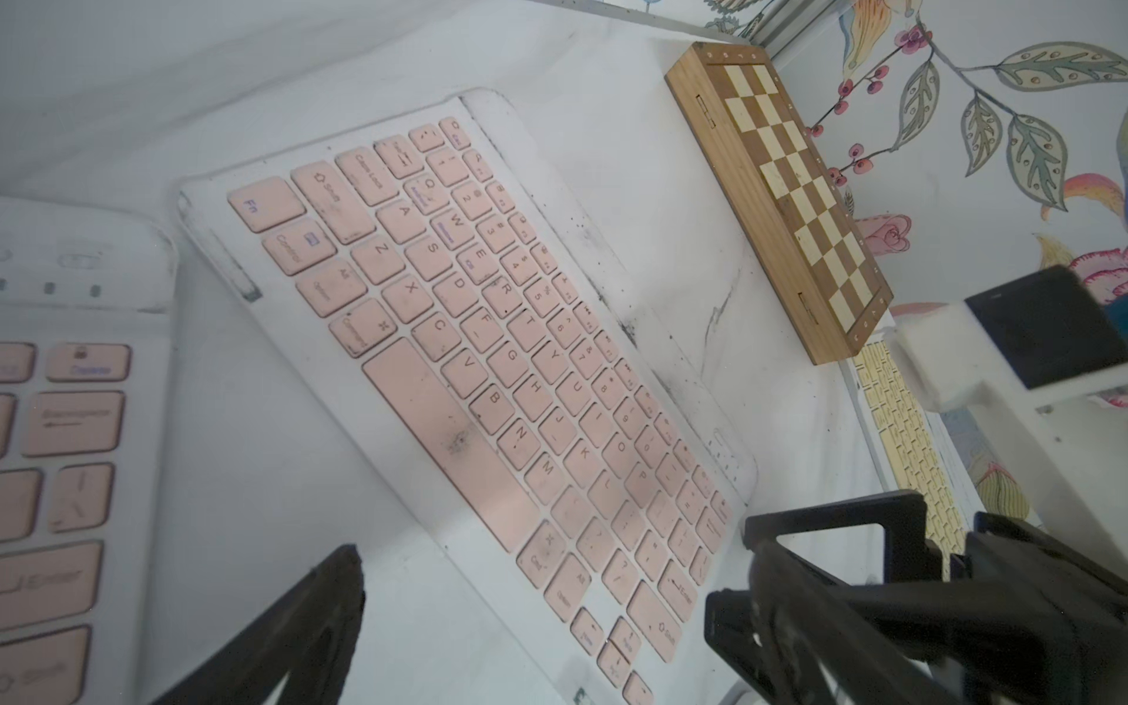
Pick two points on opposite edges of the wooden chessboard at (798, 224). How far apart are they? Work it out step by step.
True size ≈ 23.8 cm
Opposite edges: (703, 43), (862, 346)
Size in the image = √((862 − 703)² + (346 − 43)²) = 342 px
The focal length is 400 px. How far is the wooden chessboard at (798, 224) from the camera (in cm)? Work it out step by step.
Depth = focal length × true size ÷ size in the image = 400 × 23.8 ÷ 342 = 27.8 cm
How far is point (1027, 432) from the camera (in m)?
0.109
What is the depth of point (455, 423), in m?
0.141
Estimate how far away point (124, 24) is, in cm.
12.9
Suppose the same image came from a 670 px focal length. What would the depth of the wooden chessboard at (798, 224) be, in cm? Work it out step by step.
Depth = focal length × true size ÷ size in the image = 670 × 23.8 ÷ 342 = 46.6 cm
